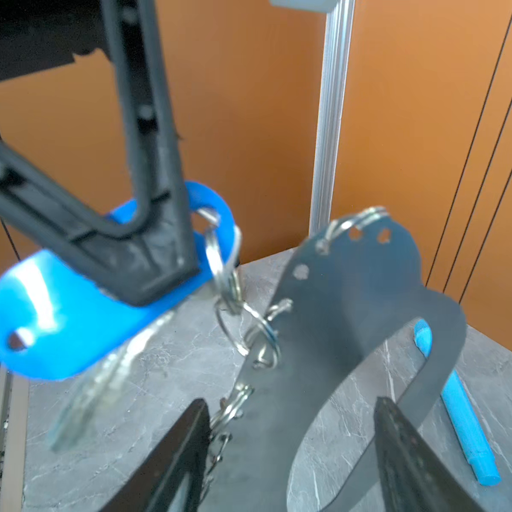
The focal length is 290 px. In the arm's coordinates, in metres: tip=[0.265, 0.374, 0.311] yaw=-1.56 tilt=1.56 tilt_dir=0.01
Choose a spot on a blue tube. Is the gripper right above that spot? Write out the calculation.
Blue tube: at (472, 440)
Going straight down, the gripper lands: below the picture
Error right in the picture ≈ 0.249 m
Error up in the picture ≈ 0.153 m
Picture right, in the arm's axes = (cos(yaw), sin(yaw)) = (cos(-1.56), sin(-1.56)) = (0.011, -1.000)
Picture up, in the arm's axes = (-sin(yaw), cos(yaw)) = (1.000, 0.011)
Move = error right * picture right + error up * picture up = 0.249 * (0.011, -1.000) + 0.153 * (1.000, 0.011) = (0.156, -0.247) m
New position = tip + move = (0.265, 0.374) + (0.156, -0.247) = (0.421, 0.127) m
Length of the move = sqrt(0.156^2 + (-0.247)^2) = 0.292 m
Lined up (within 0.02 m)? 0.292 >= 0.02, so no
